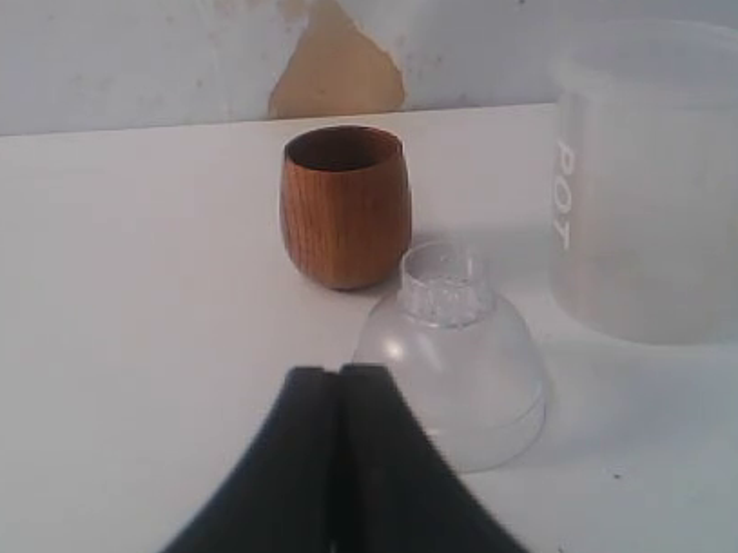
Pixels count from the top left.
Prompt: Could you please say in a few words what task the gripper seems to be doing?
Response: Possibly reaching for tabletop items

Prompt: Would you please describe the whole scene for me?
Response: A dark gripper points over a white surface holding a rounded brown wooden cup, a clear dome-shaped piece with a short open neck, and a translucent container marked "POT". Behind them is a pale wall with a tan patch where the surface looks worn or stained.

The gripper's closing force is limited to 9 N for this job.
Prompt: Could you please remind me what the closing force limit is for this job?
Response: 9 N

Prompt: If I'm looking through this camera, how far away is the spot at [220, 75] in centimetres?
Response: 72.5 centimeters

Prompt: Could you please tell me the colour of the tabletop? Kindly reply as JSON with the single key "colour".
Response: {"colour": "white"}

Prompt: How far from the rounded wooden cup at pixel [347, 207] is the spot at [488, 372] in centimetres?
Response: 13.6 centimeters

